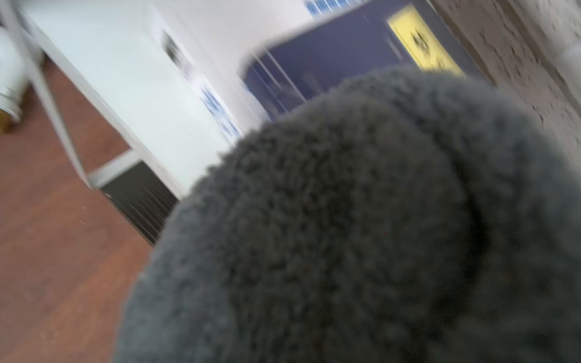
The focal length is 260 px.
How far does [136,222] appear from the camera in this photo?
9.30 inches

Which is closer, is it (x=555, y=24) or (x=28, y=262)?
(x=28, y=262)

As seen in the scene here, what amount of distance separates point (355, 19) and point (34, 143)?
275mm

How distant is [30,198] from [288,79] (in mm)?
244

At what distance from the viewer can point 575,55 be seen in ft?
1.03

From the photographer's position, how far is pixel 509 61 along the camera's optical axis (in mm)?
344

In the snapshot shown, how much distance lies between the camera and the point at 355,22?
13.9 centimetres

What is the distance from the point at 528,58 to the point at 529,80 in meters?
0.03

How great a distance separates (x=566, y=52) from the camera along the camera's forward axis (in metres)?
0.32

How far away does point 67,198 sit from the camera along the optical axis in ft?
0.74

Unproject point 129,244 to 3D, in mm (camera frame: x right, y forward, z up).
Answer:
(-145, 233, -53)

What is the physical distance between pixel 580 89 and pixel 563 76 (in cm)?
2.6

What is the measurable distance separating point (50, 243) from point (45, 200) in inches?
1.35

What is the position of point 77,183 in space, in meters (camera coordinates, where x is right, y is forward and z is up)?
(-0.189, 0.232, -0.003)

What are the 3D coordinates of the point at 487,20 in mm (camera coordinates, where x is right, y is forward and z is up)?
(243, 332, 183)

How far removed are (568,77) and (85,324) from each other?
22.36 inches

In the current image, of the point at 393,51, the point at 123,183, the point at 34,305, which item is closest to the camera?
the point at 393,51

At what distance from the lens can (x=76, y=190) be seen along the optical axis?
230 millimetres

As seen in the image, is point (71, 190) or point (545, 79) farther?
point (545, 79)

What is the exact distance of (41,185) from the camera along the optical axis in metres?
0.22

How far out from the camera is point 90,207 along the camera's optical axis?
23.0 cm

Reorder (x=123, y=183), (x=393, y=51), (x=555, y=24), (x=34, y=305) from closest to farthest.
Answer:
(x=393, y=51) → (x=34, y=305) → (x=123, y=183) → (x=555, y=24)

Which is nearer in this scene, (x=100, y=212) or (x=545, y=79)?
(x=100, y=212)
